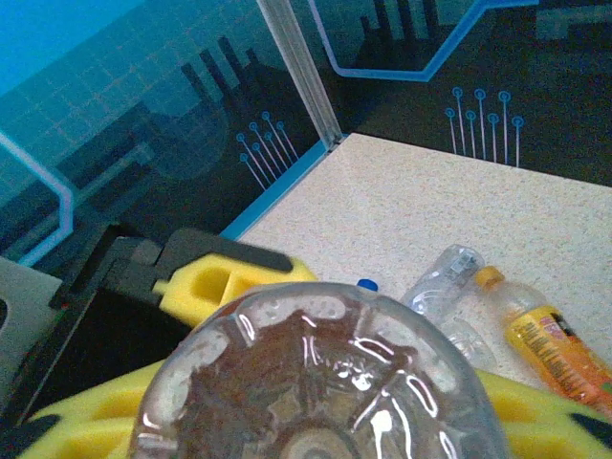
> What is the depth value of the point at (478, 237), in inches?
~21.2 in
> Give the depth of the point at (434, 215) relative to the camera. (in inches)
~23.5 in
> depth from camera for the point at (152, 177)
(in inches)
~26.8 in
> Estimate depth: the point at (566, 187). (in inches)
~21.0 in
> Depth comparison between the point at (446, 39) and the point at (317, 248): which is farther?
the point at (317, 248)
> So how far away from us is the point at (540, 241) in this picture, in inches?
~19.5 in
